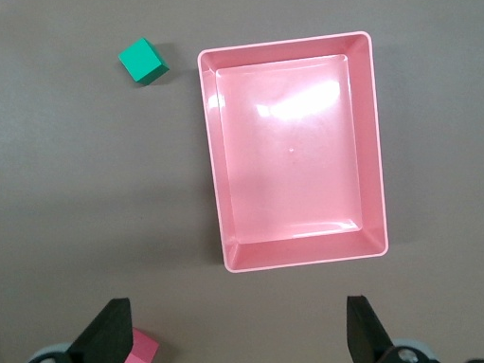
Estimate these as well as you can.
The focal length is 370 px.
**Question:** Would the green cube @ (144, 63) have a bigger row number than the pink cube @ (140, 357) in an image array where row 0 is the top?
**Answer:** no

**Question:** With y measured upward from the image's bottom edge, is the y of the green cube @ (144, 63) less than the y of the pink cube @ (140, 357)?
**Answer:** no

